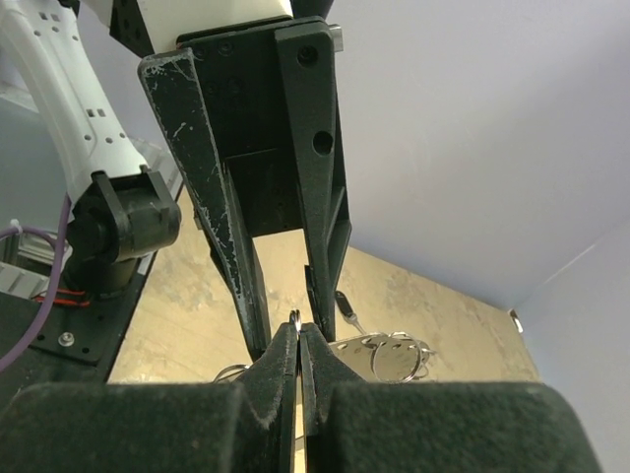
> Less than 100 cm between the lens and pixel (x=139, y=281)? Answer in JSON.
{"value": true}
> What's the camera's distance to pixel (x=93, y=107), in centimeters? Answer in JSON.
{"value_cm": 39}
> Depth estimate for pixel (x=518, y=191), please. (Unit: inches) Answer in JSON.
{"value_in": 30}
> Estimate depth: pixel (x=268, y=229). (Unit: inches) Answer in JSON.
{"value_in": 9}
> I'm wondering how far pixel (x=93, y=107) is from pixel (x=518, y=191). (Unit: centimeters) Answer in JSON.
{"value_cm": 67}
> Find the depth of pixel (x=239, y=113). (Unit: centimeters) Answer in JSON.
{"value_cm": 18}
